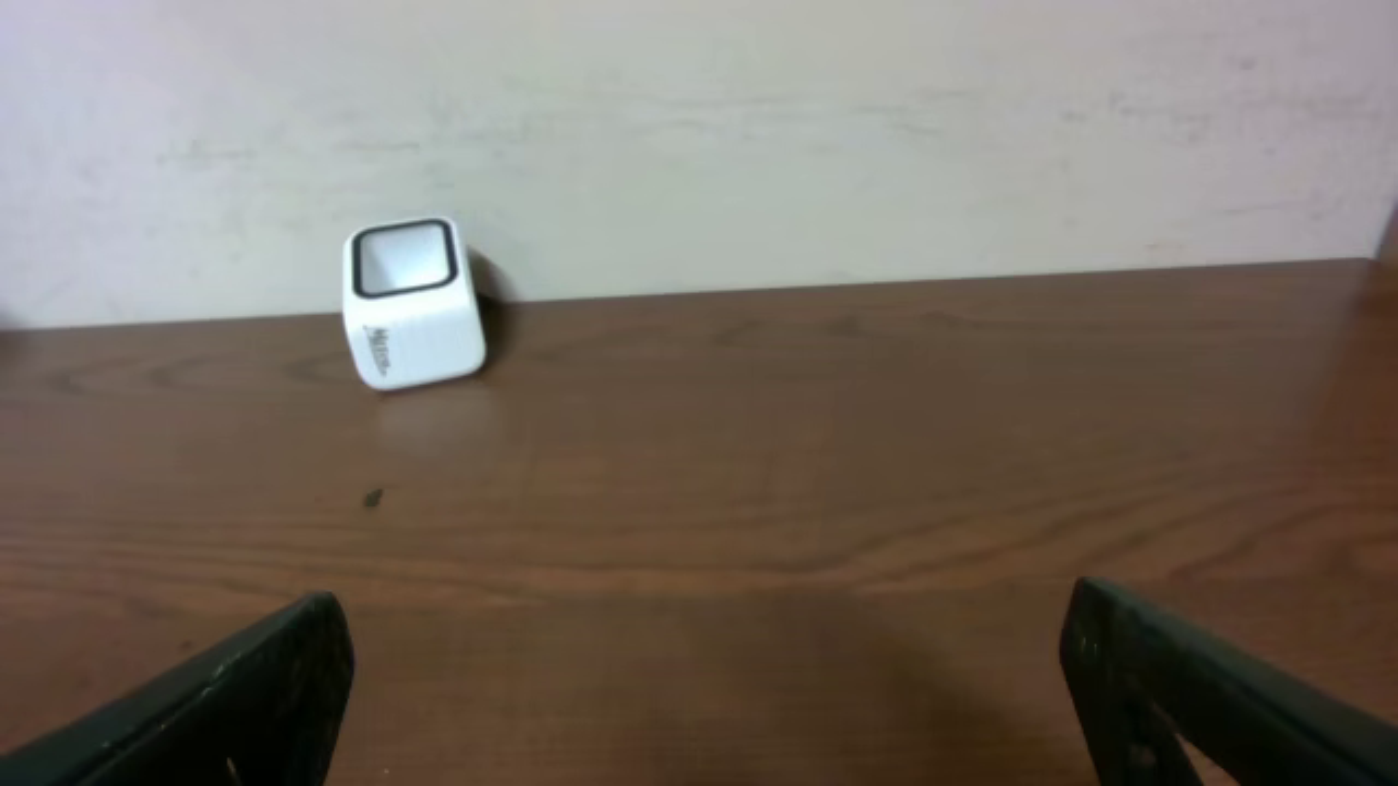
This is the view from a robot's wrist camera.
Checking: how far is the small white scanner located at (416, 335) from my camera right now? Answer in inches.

18.8 inches

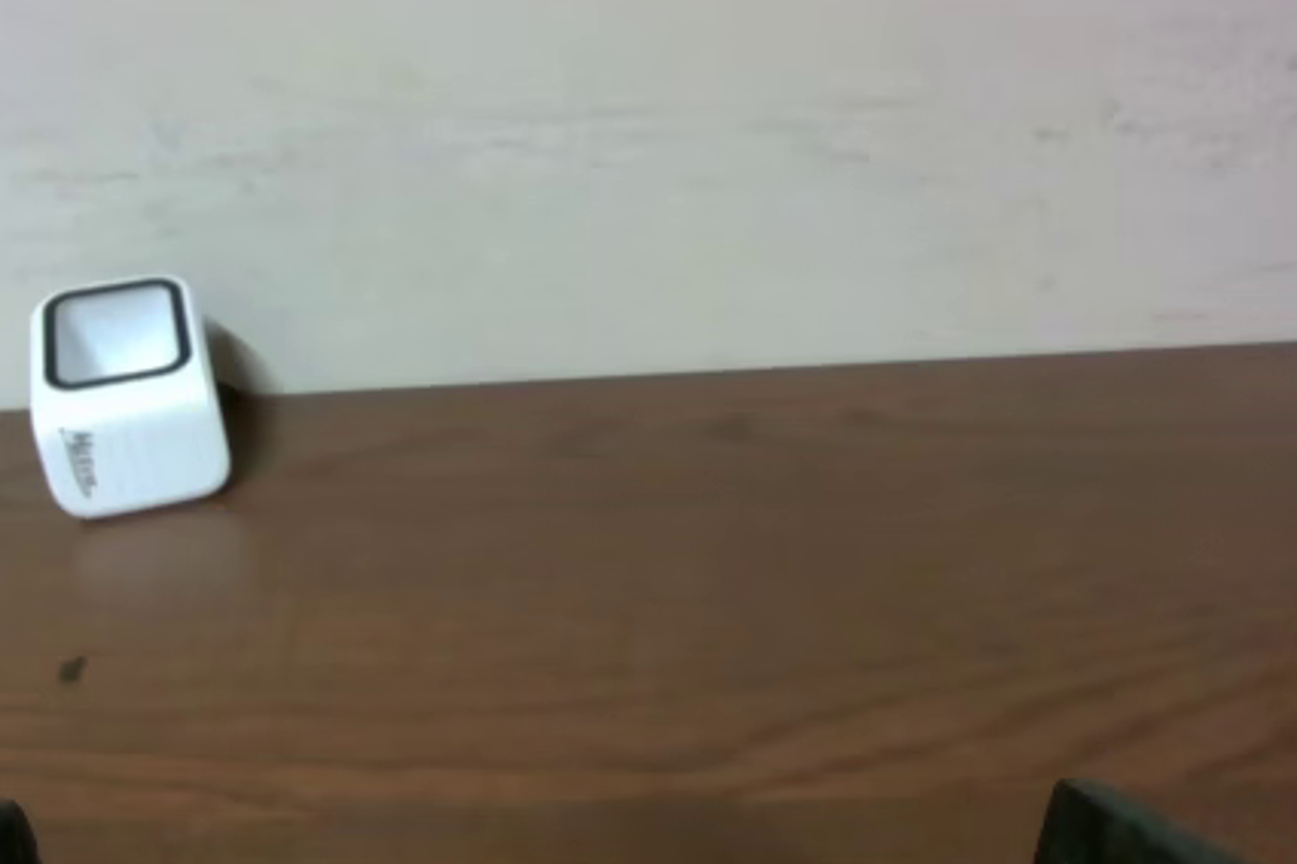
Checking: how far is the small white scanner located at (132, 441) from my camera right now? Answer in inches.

18.7 inches

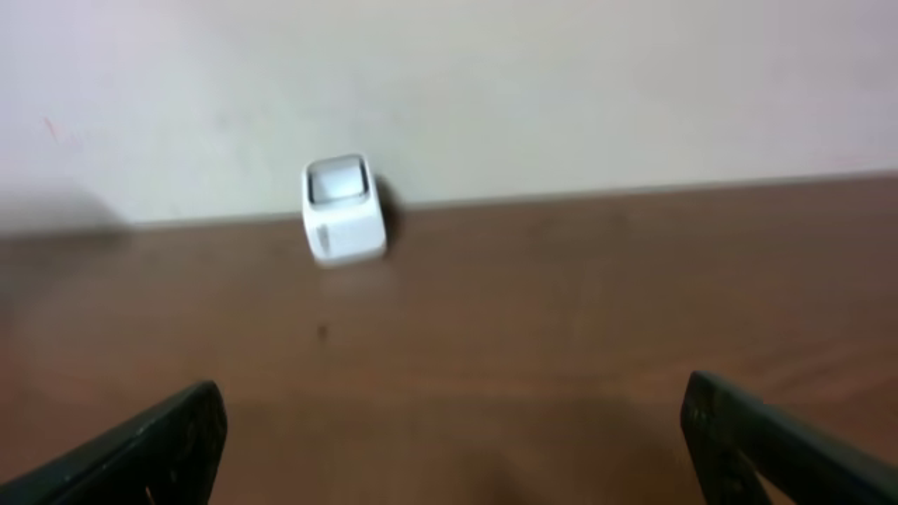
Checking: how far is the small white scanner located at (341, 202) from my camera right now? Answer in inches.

20.5 inches

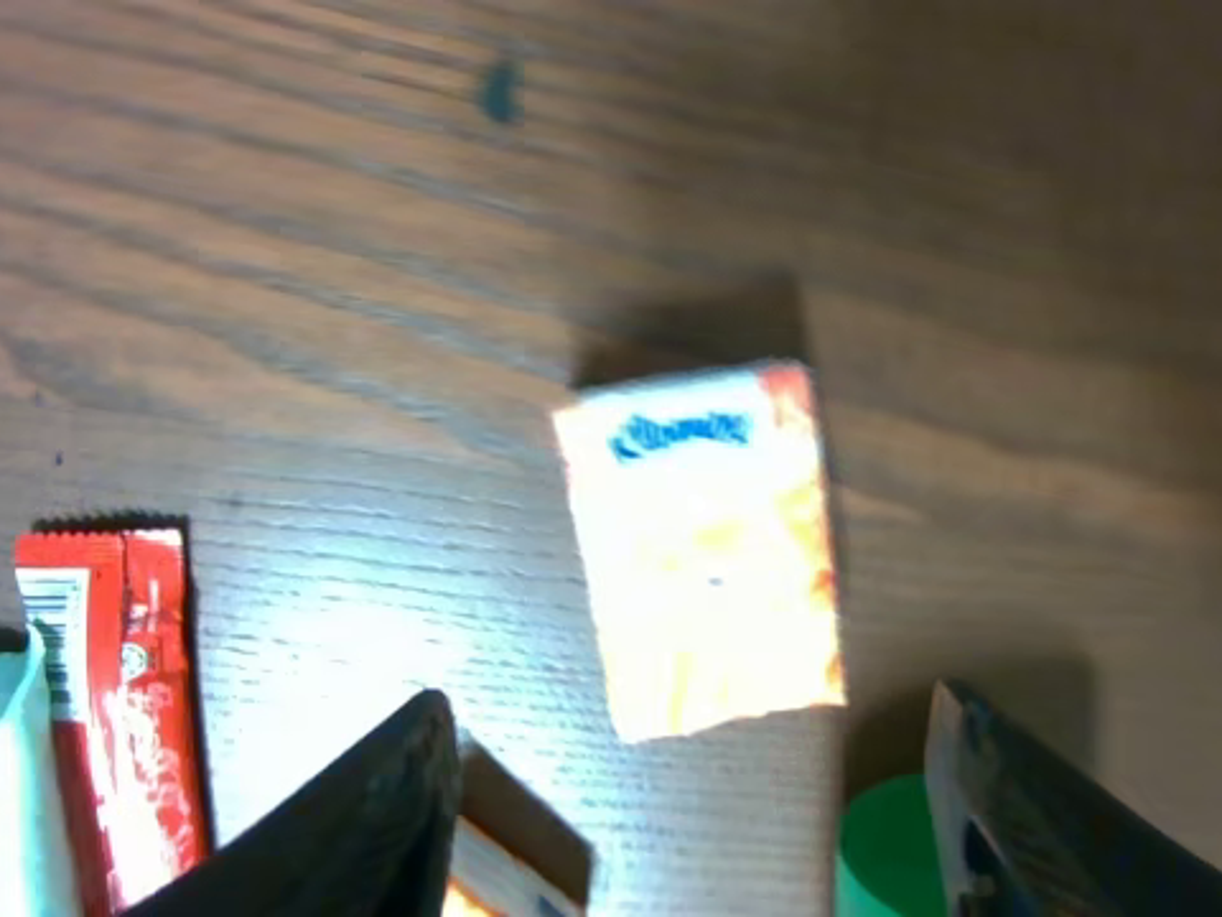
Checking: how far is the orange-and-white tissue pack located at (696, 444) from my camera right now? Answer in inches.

6.5 inches

